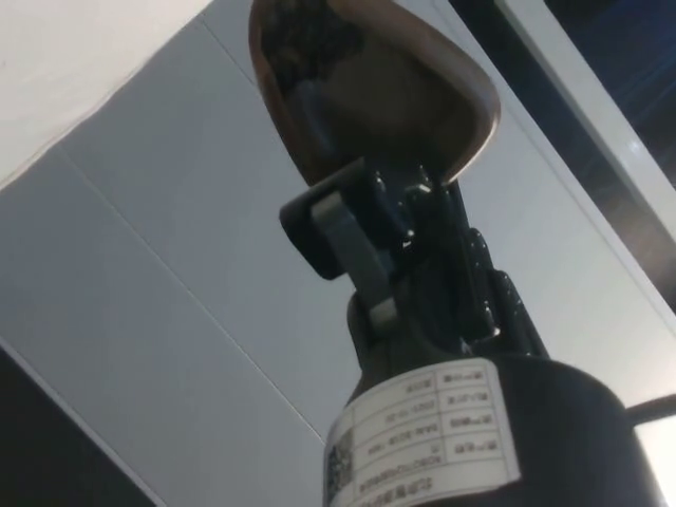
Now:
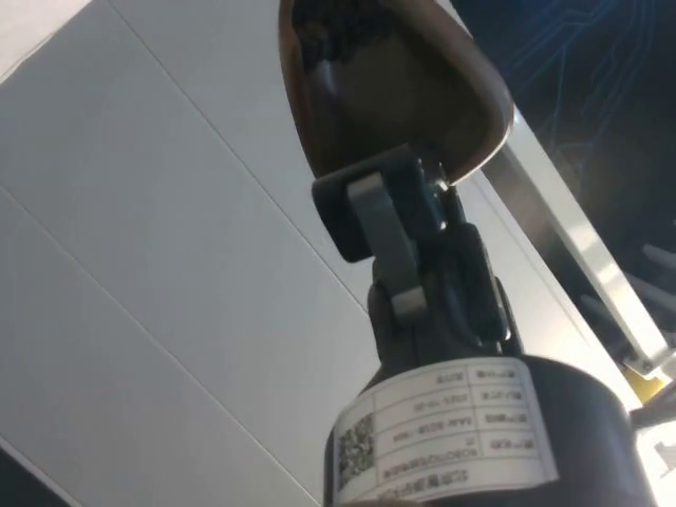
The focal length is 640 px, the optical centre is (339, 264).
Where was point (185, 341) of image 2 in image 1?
[277, 361]
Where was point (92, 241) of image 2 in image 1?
[194, 261]
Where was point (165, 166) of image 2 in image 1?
[262, 190]
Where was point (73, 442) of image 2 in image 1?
[171, 453]
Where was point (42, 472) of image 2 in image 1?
[142, 481]
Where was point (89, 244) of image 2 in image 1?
[191, 264]
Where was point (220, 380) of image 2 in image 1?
[310, 402]
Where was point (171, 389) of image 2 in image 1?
[263, 407]
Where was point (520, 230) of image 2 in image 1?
[632, 259]
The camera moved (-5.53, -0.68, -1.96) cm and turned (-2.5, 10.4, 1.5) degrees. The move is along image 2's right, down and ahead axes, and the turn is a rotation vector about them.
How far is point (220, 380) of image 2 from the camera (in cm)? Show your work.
Same point in image 1: (310, 402)
Lens distortion: small
Without the rotation = (310, 402) rotated by (2.5, -10.4, -1.5) degrees = (195, 378)
Disparity in x = 195 - 220 = -25 px
Pixels from centre = 195 - 339 = -144 px
Depth = (focal length * move right - pixels from centre * move ahead) / disparity = (640 * (-5.53) - (-144) * (-1.96)) / (-25) = (-3539.2 - 282.24) / (-25) = -3821.44 / (-25) = 152.9 cm
